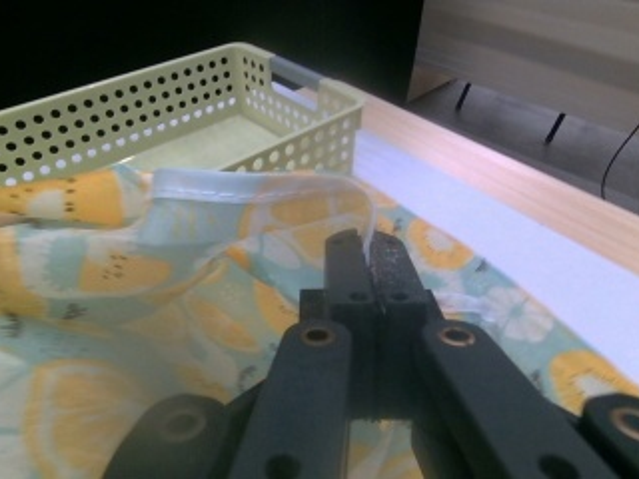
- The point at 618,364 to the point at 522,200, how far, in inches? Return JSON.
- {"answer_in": 7.5}
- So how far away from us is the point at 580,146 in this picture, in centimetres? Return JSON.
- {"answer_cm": 164.5}
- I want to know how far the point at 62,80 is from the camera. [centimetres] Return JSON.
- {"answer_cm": 73.4}
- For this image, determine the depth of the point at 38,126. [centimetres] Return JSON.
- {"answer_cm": 39.1}
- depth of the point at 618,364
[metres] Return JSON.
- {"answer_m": 0.260}
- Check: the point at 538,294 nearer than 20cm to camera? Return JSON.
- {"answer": false}
